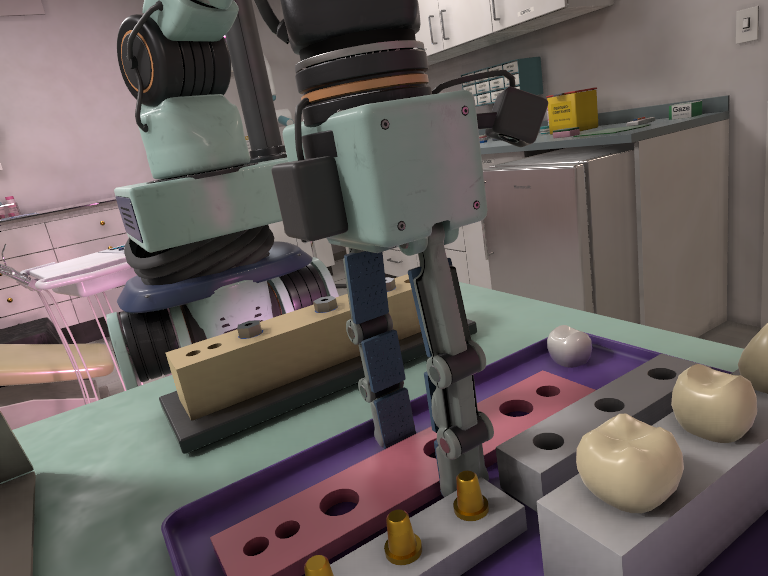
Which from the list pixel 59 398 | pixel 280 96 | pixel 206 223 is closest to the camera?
pixel 206 223

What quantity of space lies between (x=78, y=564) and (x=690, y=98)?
2621 millimetres

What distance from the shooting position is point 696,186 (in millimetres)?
2110

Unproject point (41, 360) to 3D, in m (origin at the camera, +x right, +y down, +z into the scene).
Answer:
(-1.504, 0.318, 2.362)

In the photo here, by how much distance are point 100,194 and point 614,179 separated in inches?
137.37

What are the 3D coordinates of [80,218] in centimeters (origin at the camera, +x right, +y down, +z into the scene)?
(-192.2, -44.0, 340.8)

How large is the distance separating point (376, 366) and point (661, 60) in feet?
8.332

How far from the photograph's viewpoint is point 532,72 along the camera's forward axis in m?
2.826

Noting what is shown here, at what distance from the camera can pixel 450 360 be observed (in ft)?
0.835

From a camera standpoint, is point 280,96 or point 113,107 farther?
point 280,96

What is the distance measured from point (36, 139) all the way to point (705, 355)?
4.275 metres

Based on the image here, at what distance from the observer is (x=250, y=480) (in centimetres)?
32.7

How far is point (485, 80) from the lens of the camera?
9.830 ft

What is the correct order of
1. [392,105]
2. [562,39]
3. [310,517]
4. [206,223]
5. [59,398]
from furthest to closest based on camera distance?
[562,39], [59,398], [206,223], [310,517], [392,105]

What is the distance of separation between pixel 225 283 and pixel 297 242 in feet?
11.115

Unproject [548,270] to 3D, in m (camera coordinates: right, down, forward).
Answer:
(0.621, -0.066, 2.033)

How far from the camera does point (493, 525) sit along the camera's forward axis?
0.249 m

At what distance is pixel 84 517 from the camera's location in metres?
0.339

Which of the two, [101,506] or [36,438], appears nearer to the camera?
[101,506]

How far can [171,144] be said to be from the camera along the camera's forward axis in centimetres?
66.9

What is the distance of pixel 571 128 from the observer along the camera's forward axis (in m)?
2.233

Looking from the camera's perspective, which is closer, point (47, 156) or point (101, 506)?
point (101, 506)

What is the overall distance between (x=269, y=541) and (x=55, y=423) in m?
0.316
